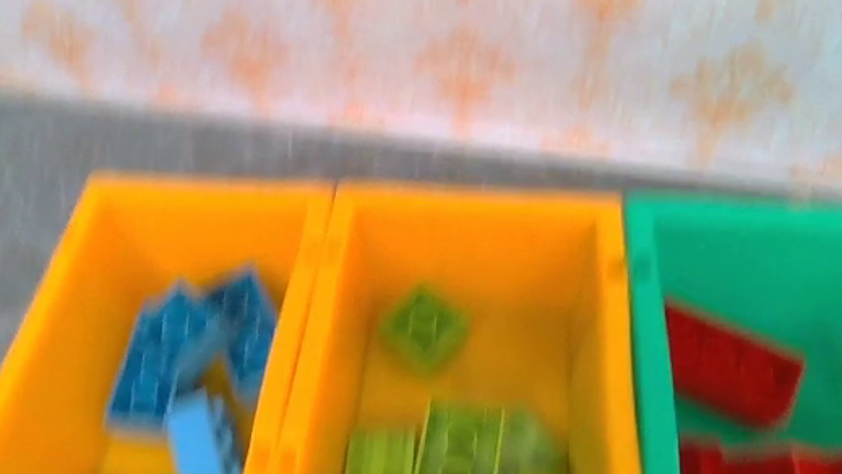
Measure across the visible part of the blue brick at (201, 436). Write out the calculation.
Real span: about 2.7 cm
Opposite edges: (171, 443), (233, 430)
Span in the image = sqrt((233 - 171)^2 + (443 - 430)^2) = 63 px
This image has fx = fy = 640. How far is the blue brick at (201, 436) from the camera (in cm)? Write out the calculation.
Depth = focal length * real span / span in the image = 640 * 2.7 / 63 = 27.4 cm
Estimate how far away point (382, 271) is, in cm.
30.9
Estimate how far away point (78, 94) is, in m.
0.468
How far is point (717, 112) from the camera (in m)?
0.347
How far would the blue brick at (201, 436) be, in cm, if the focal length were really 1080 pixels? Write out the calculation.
Depth = focal length * real span / span in the image = 1080 * 2.7 / 63 = 46.3 cm
